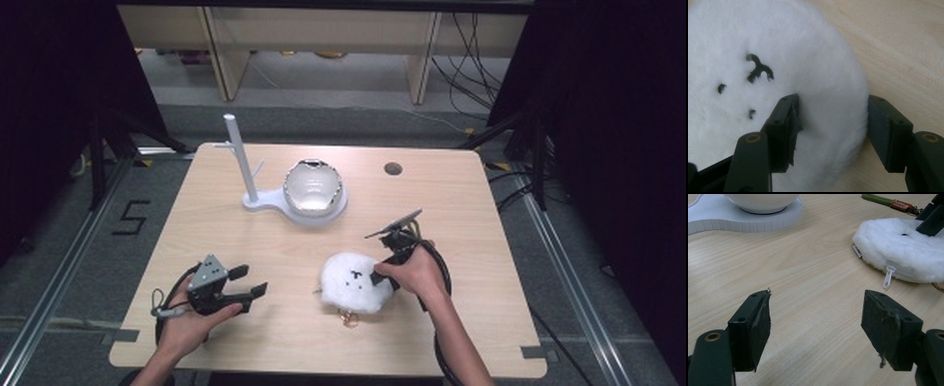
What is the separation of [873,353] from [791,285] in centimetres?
9.5

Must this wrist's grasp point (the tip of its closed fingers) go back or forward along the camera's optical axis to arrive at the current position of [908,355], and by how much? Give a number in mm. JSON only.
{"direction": "back", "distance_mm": 40}

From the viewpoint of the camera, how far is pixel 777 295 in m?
0.164

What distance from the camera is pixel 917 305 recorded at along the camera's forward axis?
0.599 feet

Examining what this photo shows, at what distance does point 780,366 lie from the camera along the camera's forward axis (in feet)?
0.392

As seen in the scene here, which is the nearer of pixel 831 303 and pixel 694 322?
pixel 694 322

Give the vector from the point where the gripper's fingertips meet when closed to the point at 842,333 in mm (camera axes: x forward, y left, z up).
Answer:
(32, -21, -29)

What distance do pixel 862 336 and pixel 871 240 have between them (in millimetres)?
123

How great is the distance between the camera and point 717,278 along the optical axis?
16.7 centimetres

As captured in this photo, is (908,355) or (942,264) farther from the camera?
(942,264)

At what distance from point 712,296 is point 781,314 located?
67 millimetres

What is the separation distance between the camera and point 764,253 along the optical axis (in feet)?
0.676

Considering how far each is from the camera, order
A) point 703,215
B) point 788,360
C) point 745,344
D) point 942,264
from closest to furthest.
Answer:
point 745,344
point 788,360
point 942,264
point 703,215

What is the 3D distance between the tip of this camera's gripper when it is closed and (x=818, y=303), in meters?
0.051

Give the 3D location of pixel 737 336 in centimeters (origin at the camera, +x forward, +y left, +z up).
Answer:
(6.5, 3.0, -1.8)

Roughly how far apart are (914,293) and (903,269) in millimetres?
28

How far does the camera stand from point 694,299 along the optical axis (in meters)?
0.146

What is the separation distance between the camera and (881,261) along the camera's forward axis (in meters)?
0.206

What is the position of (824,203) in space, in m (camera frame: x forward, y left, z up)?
(0.343, -0.016, 0.171)

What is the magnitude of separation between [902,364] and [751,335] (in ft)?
0.209

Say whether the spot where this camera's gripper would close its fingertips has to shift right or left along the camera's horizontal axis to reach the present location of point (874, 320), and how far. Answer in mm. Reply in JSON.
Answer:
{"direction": "right", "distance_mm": 29}

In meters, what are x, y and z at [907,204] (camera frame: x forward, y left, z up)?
(0.355, -0.180, 0.168)

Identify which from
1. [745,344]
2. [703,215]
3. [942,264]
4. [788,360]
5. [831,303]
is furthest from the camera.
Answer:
[703,215]

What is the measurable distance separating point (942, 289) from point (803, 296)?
157mm

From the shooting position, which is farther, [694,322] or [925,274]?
[925,274]

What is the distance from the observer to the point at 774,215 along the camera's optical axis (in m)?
0.248

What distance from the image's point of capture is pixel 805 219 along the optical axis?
28.2 centimetres
